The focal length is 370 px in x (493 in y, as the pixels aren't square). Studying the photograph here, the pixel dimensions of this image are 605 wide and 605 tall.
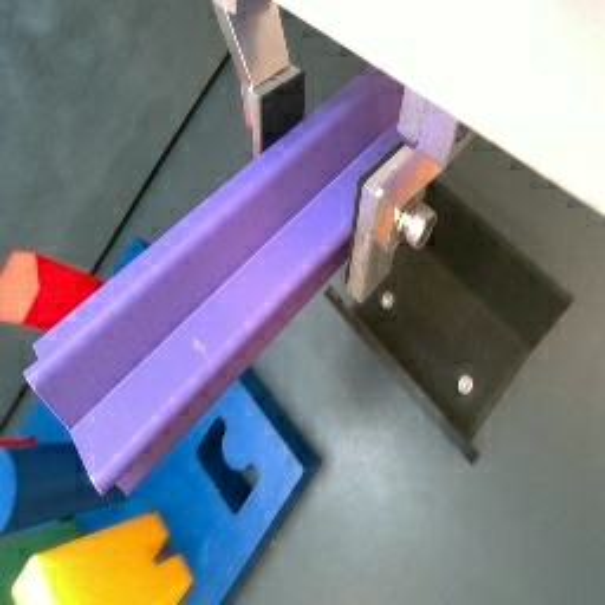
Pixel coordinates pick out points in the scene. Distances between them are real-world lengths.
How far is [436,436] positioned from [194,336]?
227 millimetres

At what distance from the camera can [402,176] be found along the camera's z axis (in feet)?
0.385

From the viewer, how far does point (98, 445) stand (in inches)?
4.21

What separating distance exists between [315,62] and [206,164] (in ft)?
0.452

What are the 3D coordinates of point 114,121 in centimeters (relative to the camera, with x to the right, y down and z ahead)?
(-19.1, -14.5, 38.7)

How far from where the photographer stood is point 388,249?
0.417 feet

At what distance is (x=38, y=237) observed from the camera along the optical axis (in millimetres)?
393

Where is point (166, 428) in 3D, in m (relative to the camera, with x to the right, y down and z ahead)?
(-0.039, 0.028, 0.111)

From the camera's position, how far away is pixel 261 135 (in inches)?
5.88

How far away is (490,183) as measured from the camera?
0.987 feet

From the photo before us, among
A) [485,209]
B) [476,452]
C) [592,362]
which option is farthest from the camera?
[485,209]

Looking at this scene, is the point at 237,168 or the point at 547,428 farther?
the point at 237,168

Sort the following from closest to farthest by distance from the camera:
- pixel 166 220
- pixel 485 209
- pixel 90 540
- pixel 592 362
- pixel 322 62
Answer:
1. pixel 90 540
2. pixel 592 362
3. pixel 485 209
4. pixel 322 62
5. pixel 166 220

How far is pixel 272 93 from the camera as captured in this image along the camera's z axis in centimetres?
14.5

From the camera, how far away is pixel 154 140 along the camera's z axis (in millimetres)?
404

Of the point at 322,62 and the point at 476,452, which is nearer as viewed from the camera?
the point at 476,452

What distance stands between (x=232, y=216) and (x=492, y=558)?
0.263 metres

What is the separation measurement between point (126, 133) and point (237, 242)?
0.329 meters

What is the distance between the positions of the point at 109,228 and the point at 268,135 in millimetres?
328

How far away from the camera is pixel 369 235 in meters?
0.124

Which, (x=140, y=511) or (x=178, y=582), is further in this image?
(x=140, y=511)

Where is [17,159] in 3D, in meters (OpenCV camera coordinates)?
(-0.280, -0.110, 0.369)

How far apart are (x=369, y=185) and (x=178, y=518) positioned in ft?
0.851
